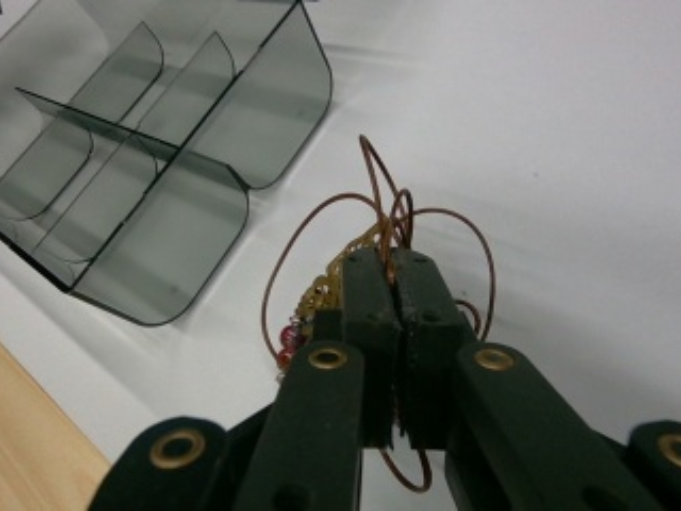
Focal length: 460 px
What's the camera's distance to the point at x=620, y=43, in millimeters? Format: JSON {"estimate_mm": 159}
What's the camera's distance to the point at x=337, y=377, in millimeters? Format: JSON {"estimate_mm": 65}
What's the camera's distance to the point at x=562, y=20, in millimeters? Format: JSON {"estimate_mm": 174}
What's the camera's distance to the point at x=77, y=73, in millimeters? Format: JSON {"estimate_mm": 275}
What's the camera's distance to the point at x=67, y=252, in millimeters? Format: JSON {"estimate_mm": 187}
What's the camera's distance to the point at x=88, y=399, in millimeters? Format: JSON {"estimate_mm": 169}
